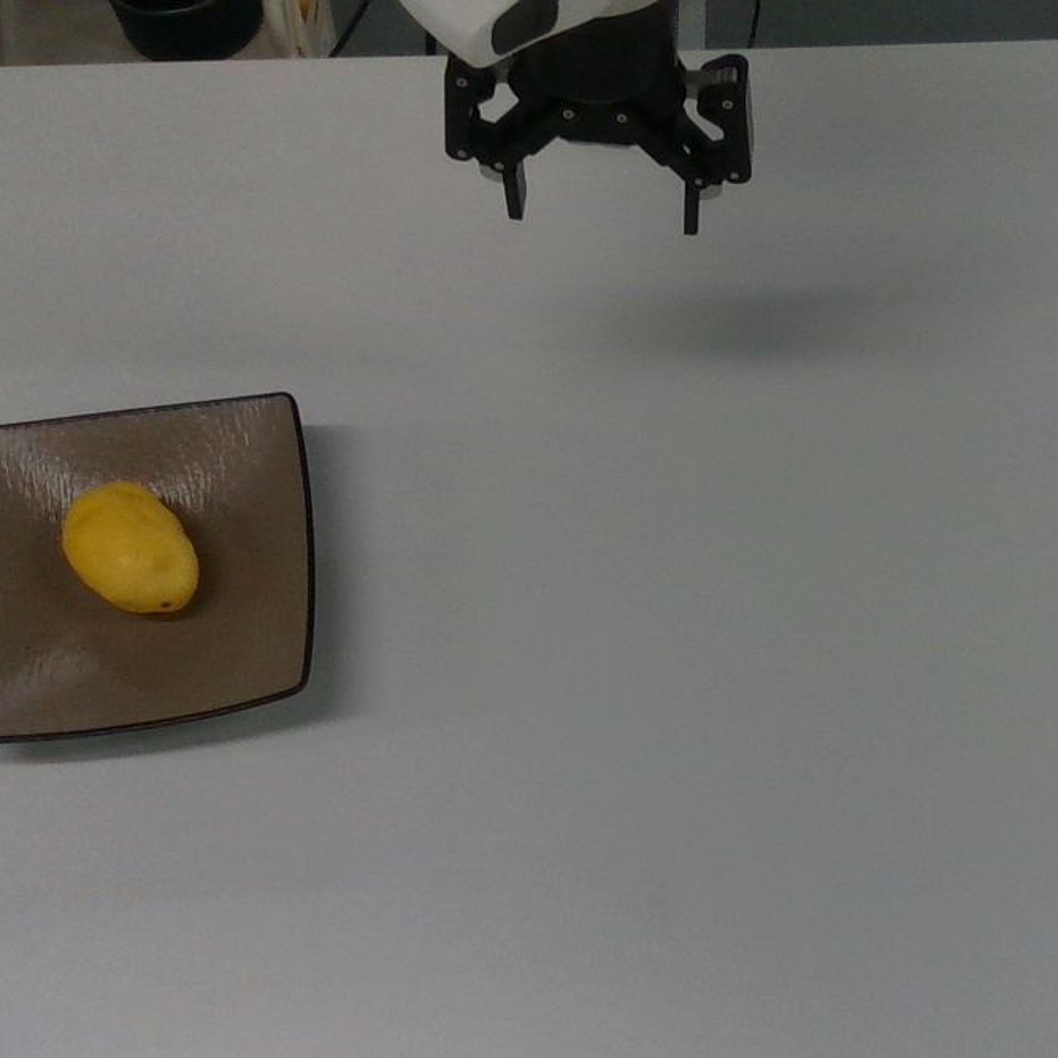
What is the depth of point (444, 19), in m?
0.547
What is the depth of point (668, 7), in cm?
61.2
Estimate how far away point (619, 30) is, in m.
0.599
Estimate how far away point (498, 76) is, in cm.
66.5
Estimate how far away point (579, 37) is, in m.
0.598
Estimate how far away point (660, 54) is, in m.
0.629
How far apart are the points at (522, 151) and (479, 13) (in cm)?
14.7
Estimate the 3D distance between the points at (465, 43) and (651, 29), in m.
0.096
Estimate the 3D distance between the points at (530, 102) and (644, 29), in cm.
8.7
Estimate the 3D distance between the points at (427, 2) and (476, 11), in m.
0.021
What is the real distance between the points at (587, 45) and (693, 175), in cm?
11.3
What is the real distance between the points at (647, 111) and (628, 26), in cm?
7.3
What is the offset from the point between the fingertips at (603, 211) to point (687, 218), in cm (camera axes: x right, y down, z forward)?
4.5, 0.8, -1.7
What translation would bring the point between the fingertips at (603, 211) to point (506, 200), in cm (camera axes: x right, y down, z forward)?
-4.9, -0.1, -1.8
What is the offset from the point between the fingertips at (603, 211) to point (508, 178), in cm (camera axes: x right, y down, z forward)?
-4.6, -0.8, -3.3
